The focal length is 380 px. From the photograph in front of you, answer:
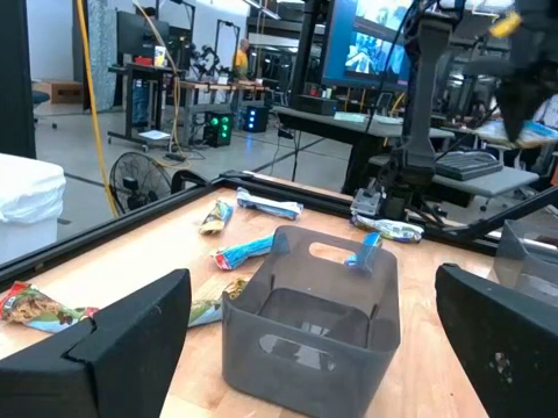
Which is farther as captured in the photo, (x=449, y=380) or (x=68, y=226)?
(x=68, y=226)

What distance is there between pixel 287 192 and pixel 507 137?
429 mm

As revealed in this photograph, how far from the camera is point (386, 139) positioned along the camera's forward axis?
3.727ft

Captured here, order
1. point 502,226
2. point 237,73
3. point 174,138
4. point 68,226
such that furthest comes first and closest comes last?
point 237,73
point 174,138
point 68,226
point 502,226

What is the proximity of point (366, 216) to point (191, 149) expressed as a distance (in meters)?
3.430

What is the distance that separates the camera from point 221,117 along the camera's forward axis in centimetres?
432.9

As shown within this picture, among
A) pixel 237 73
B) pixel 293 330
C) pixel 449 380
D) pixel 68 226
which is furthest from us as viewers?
pixel 237 73

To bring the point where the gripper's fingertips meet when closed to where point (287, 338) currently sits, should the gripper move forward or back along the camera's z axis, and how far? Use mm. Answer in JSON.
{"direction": "forward", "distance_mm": 164}

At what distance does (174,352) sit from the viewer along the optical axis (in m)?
0.093

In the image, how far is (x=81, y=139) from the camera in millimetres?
4072

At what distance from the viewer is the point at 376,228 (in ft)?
2.327

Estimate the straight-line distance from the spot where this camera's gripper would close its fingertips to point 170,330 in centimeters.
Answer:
4.2

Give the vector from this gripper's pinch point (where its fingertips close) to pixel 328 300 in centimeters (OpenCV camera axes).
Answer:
(5.1, 9.2, 35.2)

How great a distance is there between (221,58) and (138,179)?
302.5 cm

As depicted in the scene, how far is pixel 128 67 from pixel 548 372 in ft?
14.044

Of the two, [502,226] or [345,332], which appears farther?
[502,226]

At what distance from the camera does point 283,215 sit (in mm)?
710

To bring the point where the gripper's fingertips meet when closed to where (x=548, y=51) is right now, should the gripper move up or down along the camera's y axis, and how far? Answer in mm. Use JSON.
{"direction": "up", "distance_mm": 215}

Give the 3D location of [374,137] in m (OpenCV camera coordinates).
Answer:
(0.285, -0.212, 1.120)

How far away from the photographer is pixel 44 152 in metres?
3.462

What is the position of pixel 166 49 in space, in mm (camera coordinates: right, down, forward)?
(-1227, -1747, 4110)

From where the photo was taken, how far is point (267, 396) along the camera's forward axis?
302 millimetres

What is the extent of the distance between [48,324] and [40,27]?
5.468 m

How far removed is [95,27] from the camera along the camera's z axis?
386.2 cm

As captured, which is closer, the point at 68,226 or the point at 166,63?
the point at 68,226

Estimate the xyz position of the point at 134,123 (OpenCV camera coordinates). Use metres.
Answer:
(-1.592, -0.939, 4.132)

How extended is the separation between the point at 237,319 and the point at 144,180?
74.21 inches
